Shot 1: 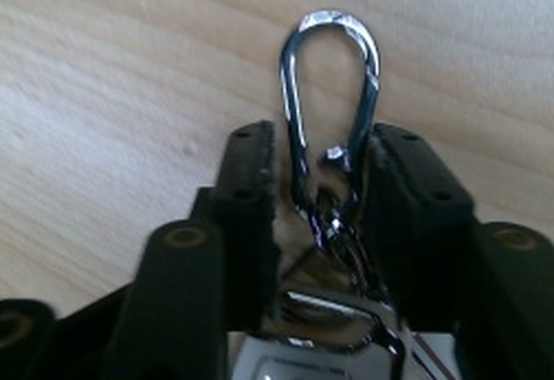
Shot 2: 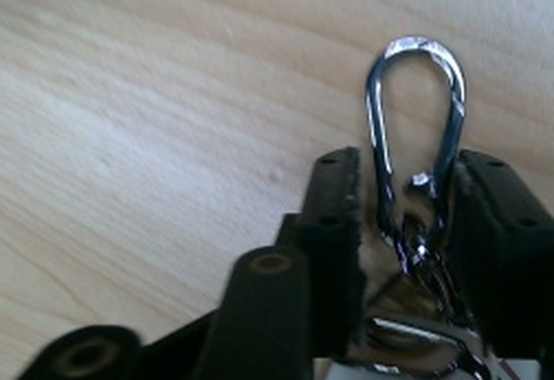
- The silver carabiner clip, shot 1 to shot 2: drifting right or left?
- right
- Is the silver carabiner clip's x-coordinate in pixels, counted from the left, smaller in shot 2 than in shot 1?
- no
